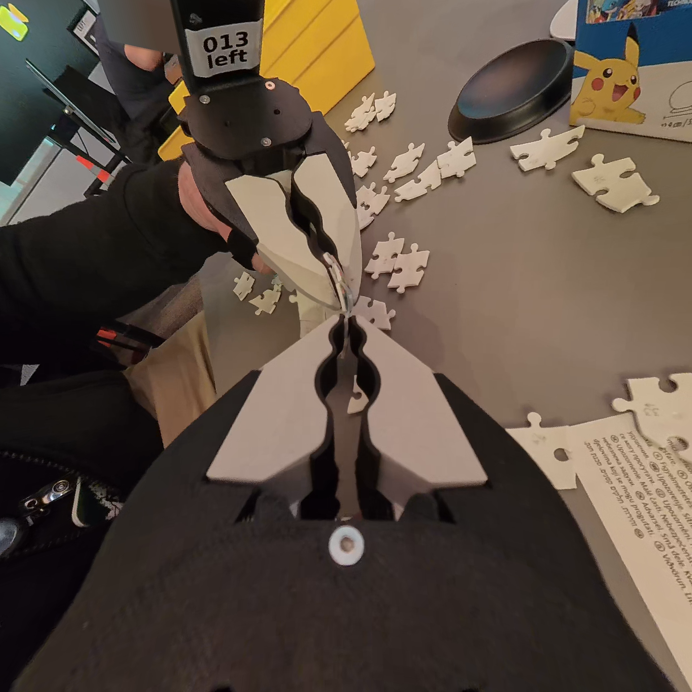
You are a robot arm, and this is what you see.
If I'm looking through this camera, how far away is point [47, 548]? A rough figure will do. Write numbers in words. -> Eighteen centimetres.
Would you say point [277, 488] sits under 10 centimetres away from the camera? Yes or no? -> Yes.
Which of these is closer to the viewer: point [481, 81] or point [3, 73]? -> Point [481, 81].
